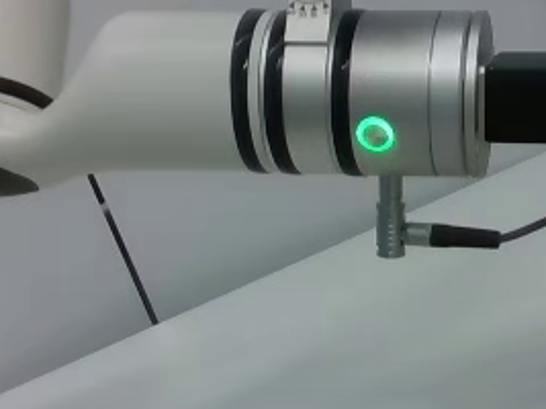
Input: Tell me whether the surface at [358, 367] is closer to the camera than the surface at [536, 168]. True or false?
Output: true
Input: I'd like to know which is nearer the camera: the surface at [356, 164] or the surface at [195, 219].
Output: the surface at [356, 164]
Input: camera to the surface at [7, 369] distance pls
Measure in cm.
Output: ~83.3 centimeters
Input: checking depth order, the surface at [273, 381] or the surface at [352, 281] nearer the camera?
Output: the surface at [273, 381]
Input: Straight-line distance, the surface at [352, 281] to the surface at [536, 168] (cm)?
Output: ~18.3 centimeters
